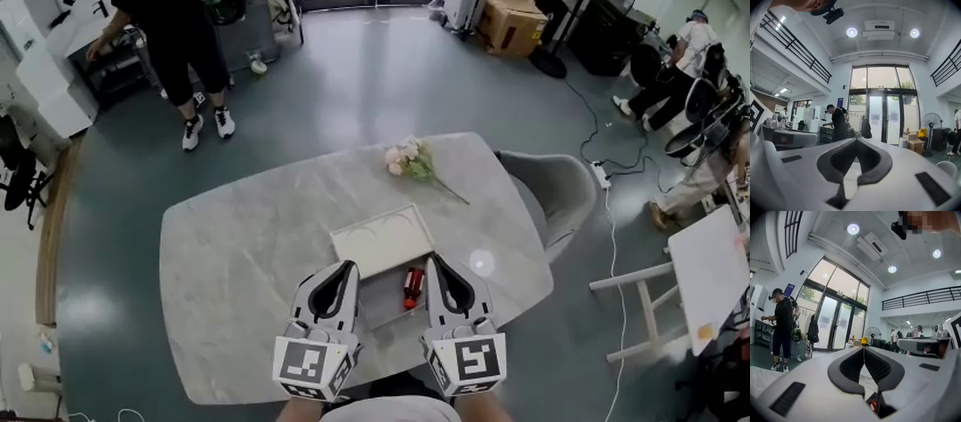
Who's closer to the camera, the spot at (x=817, y=296) or the spot at (x=848, y=321)? Tell me briefly.
=> The spot at (x=817, y=296).
How much distance separates the camera from the spot at (x=904, y=274)? I need it in m. Tell me briefly.
=> Approximately 2.99 metres.
Which one is farther, camera-wise: the spot at (x=850, y=306) or the spot at (x=887, y=335)? Tell me briefly.
=> Looks like the spot at (x=887, y=335).
Tell me which of the spot at (x=820, y=299) and the spot at (x=844, y=289) sits nearer to the lens. Answer in a sentence.
=> The spot at (x=820, y=299) is in front.
